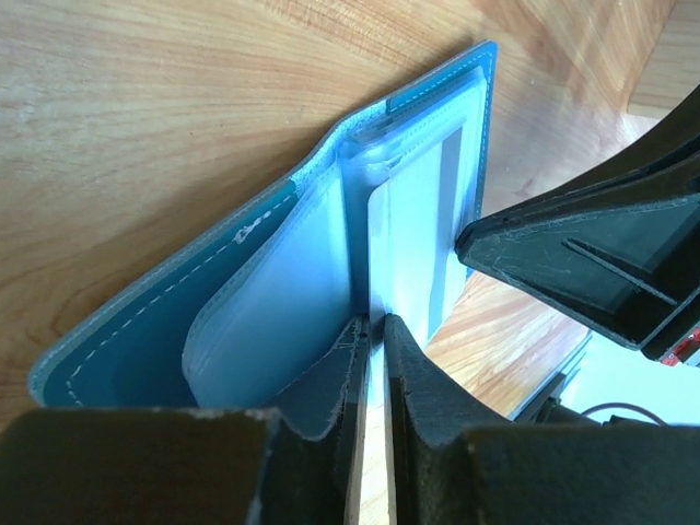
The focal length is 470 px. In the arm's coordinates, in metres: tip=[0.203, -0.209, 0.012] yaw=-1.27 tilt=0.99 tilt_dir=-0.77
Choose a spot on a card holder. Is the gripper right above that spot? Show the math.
Card holder: pixel (214, 330)
Where the gripper would land: (349, 311)
Error right in the picture ≈ -0.054 m
Error up in the picture ≈ 0.025 m (as if seen from straight overhead; perspective puts the point's pixel below the landing spot)
Picture right, in the arm's axes = (cos(yaw), sin(yaw)) = (cos(-1.27), sin(-1.27)) = (0.296, -0.955)
Picture up, in the arm's axes = (-sin(yaw), cos(yaw)) = (0.955, 0.296)
Move = error right × picture right + error up × picture up = -0.054 × (0.296, -0.955) + 0.025 × (0.955, 0.296) = (0.008, 0.059) m
New position = tip + move = (0.203, -0.209) + (0.008, 0.059) = (0.211, -0.150) m
Distance to move = √(0.008² + 0.059²) = 0.060 m
Lined up (within 0.02 m)? 0.060 ≥ 0.02, so no
